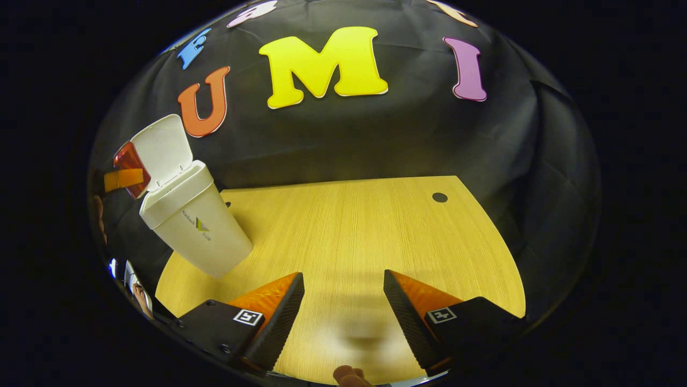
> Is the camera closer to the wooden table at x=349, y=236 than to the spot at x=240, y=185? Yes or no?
Yes.
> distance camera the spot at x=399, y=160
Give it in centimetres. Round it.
54 cm.
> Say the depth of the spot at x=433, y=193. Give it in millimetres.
522 mm.
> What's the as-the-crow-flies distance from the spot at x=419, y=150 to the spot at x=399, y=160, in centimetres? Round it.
8 cm.
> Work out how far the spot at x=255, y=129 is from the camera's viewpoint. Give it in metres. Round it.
0.46 m.
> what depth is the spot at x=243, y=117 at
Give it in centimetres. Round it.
43 cm.
